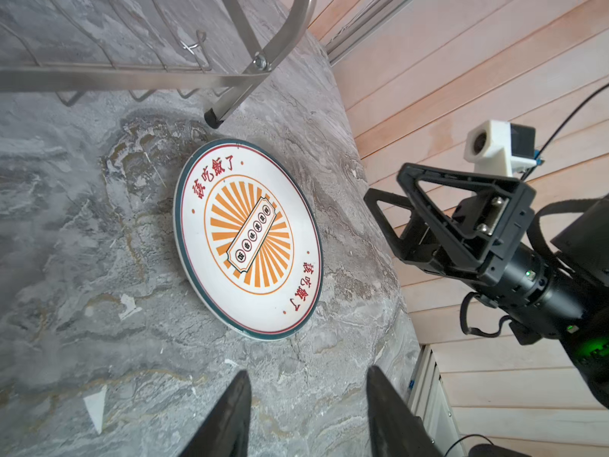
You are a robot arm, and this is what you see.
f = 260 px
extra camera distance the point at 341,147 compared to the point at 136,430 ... 36.9 cm
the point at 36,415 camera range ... 11.5 cm
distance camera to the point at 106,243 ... 15.5 cm
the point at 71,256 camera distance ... 14.1 cm
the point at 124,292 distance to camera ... 15.4 cm
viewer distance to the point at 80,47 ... 17.6 cm
